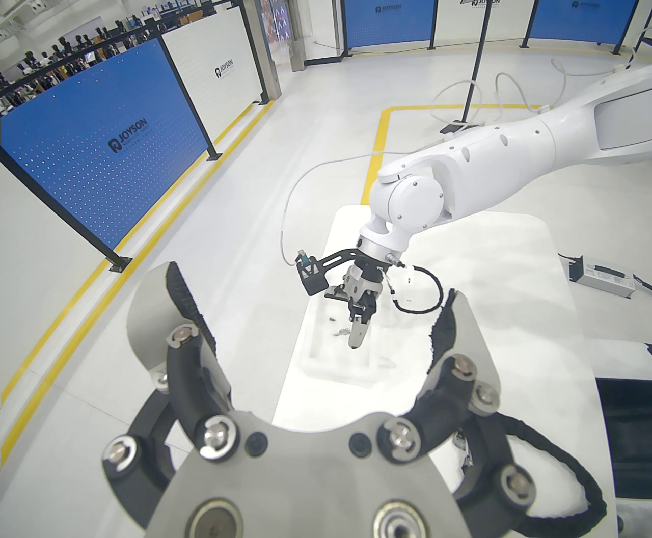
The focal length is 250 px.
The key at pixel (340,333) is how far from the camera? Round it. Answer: 0.5 m
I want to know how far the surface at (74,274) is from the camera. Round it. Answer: 1.7 m
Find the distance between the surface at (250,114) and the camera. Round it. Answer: 3.3 m
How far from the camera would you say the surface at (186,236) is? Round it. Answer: 1.9 m
